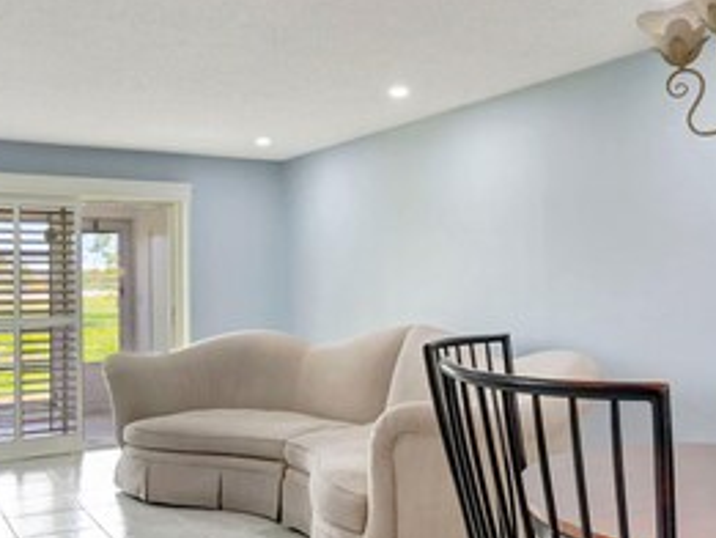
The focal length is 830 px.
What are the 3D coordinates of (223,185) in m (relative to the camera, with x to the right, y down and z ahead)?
(-1.13, -0.68, 7.06)

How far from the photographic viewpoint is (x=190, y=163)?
6.91m

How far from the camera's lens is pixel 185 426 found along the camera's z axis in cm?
470

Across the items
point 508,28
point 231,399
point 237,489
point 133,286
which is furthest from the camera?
point 133,286

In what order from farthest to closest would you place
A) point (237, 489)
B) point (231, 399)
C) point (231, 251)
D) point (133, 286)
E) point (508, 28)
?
point (133, 286), point (231, 251), point (231, 399), point (237, 489), point (508, 28)

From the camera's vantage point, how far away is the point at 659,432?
3.73ft

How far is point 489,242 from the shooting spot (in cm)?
494

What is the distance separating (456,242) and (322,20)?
201 cm

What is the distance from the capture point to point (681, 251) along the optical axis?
3.80m

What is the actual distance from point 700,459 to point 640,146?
7.13 feet

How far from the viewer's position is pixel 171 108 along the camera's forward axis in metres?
5.18

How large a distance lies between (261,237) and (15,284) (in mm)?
2052

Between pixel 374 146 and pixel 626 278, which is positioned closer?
pixel 626 278

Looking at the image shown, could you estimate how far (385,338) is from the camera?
481cm

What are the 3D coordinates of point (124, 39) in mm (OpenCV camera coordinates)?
(-1044, -1008, 3812)

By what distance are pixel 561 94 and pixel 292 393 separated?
2.44 m

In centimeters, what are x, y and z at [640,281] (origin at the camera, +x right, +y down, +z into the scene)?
(135, 7, 398)

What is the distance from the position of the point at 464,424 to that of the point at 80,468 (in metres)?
4.91

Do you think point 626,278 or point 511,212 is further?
point 511,212

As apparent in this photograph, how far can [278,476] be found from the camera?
4384 millimetres

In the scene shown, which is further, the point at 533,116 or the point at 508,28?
the point at 533,116

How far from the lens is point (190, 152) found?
6.79m

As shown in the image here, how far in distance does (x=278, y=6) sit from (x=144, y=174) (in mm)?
3607
